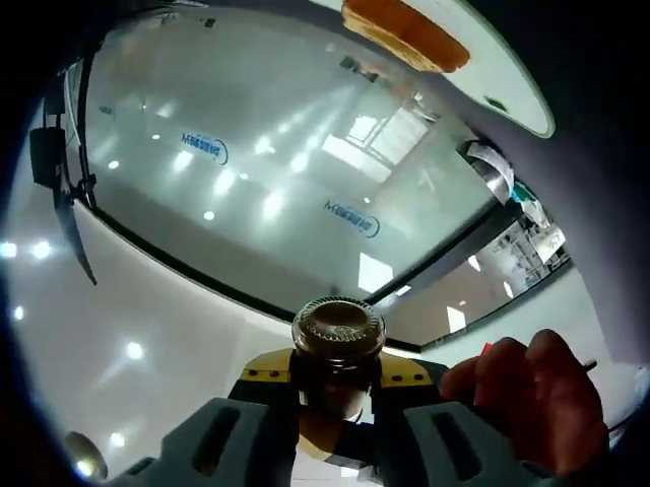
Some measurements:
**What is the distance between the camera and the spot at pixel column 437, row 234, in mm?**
851

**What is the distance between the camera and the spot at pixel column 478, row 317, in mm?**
1478

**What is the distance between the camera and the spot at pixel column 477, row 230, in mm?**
744

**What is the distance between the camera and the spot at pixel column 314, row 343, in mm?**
78

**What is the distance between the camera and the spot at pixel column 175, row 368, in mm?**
958

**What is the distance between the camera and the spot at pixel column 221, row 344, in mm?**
1251

